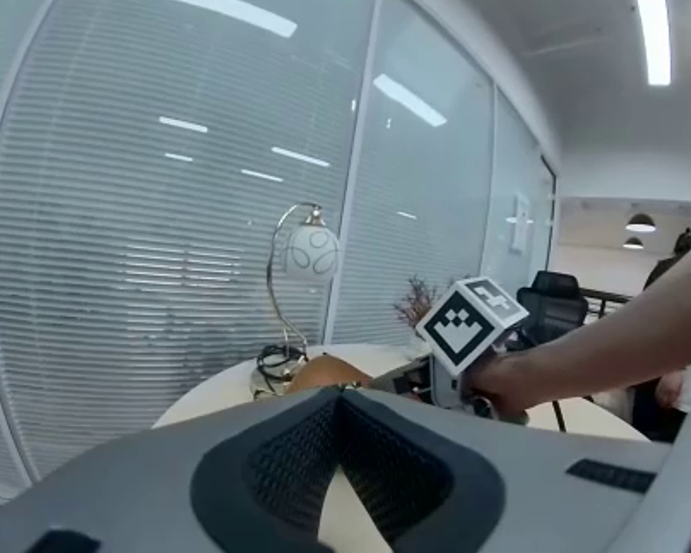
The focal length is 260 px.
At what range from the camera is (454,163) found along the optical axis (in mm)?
1204

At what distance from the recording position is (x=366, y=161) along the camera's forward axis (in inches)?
35.00

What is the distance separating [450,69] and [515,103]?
3.009 ft

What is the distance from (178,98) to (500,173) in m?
1.840

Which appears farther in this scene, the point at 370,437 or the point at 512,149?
the point at 512,149

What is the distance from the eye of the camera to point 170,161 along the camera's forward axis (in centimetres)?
55.3

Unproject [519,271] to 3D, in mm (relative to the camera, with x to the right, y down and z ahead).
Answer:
(1528, -32, 2049)

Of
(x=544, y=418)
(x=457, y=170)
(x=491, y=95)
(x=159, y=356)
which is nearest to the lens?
(x=544, y=418)

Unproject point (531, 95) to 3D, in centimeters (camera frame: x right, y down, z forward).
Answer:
(175.4, -166.6, 180.2)

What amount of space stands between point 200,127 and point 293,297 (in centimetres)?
57.9

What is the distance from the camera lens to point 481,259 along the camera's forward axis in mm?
1533

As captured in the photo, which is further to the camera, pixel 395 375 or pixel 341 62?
pixel 341 62

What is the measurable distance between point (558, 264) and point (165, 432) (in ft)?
13.689

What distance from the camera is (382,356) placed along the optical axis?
776 millimetres

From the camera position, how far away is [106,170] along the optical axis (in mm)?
466

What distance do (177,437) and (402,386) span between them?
9.74 inches

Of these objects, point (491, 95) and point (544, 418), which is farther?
point (491, 95)

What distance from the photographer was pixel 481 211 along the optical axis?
56.95 inches

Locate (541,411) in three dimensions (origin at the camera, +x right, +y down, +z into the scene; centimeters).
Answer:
(45.8, 32.1, 49.2)

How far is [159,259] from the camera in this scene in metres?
0.587

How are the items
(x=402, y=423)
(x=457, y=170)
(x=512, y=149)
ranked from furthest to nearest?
1. (x=512, y=149)
2. (x=457, y=170)
3. (x=402, y=423)

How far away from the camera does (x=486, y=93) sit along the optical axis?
134.1cm

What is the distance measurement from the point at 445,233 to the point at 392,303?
472 mm
